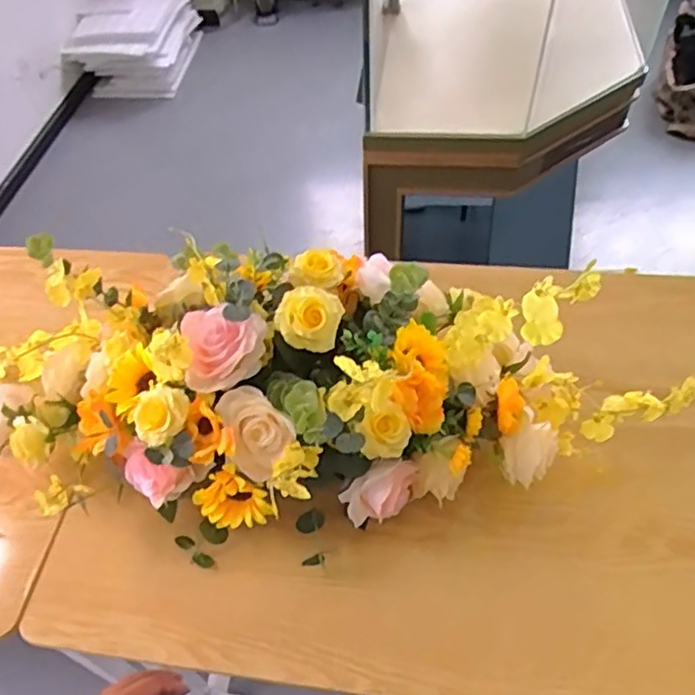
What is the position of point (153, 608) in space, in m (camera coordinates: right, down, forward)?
(-0.202, 0.272, 0.634)

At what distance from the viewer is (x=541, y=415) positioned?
2.262 feet

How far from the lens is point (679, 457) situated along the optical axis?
2.352 feet

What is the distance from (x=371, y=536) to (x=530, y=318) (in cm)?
29.9

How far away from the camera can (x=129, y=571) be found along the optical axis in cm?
65.8

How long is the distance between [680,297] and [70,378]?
789 mm

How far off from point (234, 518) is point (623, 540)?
0.40 metres

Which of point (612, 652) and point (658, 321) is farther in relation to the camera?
point (658, 321)

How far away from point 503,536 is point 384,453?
0.639ft

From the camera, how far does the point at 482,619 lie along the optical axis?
24.66 inches

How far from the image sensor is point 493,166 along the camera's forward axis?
1292 millimetres

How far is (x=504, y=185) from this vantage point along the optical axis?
1.34m

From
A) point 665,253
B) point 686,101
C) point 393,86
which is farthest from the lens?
point 686,101

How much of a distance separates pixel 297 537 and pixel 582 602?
295 millimetres

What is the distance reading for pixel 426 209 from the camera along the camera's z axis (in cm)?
266.7

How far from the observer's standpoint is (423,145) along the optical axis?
1262 mm

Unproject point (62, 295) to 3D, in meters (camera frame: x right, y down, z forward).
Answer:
(-0.285, -0.052, 0.623)

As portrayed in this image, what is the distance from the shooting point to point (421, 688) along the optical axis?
0.58 meters

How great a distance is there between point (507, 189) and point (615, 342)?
578mm

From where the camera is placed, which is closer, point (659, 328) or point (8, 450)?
point (8, 450)

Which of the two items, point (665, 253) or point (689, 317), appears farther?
point (665, 253)

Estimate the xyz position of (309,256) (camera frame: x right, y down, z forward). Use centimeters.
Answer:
(-4.1, -9.5, 67.7)

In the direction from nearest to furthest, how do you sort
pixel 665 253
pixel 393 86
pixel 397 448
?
1. pixel 397 448
2. pixel 393 86
3. pixel 665 253
